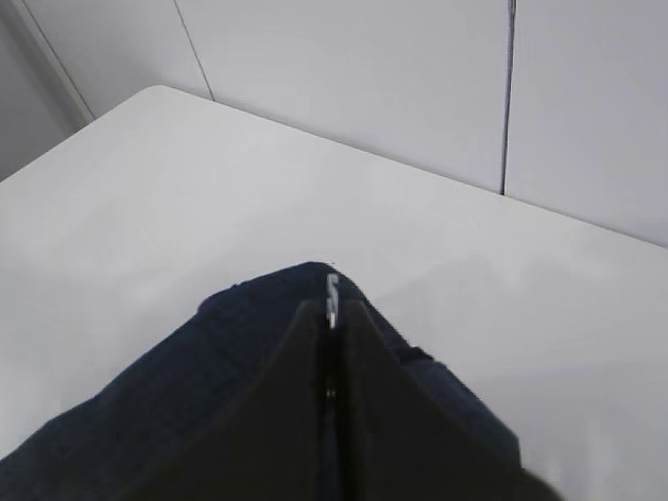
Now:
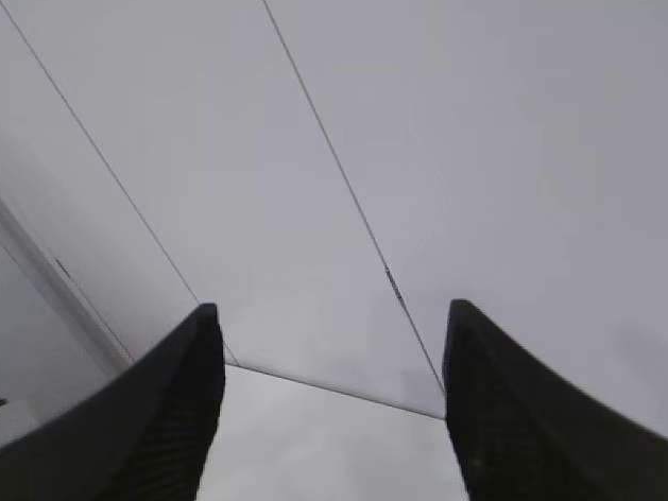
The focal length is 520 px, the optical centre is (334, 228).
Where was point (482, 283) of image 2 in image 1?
out of view
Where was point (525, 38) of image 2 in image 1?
out of view
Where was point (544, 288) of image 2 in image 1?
out of view
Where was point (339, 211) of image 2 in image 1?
out of view
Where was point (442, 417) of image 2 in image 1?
[469, 186]
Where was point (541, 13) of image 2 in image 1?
out of view
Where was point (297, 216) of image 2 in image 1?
out of view
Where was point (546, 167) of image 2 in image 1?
out of view
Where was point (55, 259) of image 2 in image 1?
out of view
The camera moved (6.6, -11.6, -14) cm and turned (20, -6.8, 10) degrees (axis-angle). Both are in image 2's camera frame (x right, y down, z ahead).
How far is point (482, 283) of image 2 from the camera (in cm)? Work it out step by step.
Same point in image 1: out of view, so can't triangulate
Estimated depth ≈ 43.5 cm
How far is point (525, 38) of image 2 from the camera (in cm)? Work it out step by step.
Same point in image 1: out of view, so can't triangulate
Estimated depth ≈ 30.0 cm
